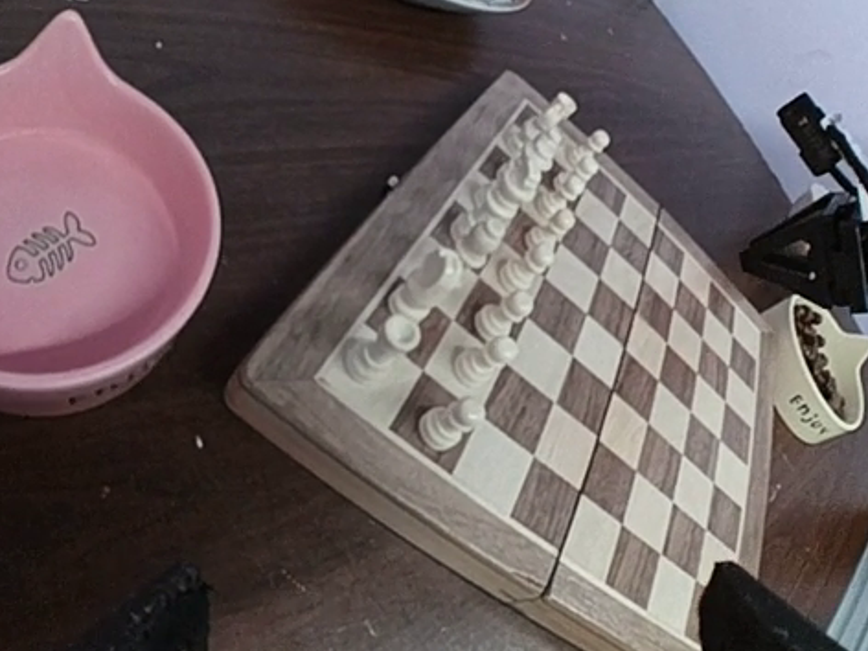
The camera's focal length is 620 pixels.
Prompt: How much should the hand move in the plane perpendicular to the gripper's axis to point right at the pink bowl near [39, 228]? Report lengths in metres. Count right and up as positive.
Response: -0.153, 0.025

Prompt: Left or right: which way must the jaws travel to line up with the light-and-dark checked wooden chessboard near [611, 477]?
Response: right

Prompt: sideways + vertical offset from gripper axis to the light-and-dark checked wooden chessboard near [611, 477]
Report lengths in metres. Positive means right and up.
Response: 0.071, -0.105

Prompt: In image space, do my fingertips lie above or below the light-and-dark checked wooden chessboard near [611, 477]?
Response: below

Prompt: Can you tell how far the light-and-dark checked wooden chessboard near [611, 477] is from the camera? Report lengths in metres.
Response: 0.269

